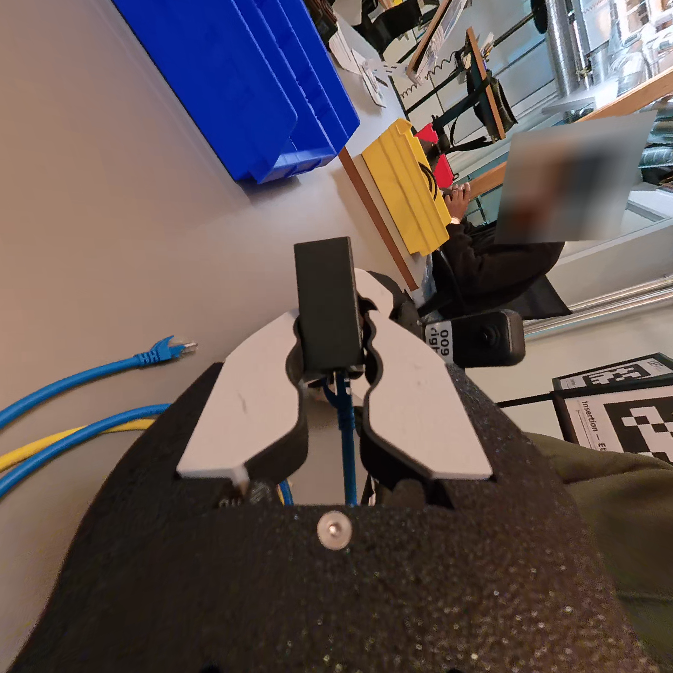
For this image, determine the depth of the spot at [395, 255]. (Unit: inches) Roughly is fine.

26 in

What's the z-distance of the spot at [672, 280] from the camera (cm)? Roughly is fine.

292 cm

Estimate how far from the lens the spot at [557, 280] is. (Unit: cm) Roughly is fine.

354 cm

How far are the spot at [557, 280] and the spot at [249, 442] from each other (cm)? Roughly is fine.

451 cm

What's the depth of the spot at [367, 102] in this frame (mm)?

885 mm

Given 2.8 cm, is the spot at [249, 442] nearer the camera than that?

nope

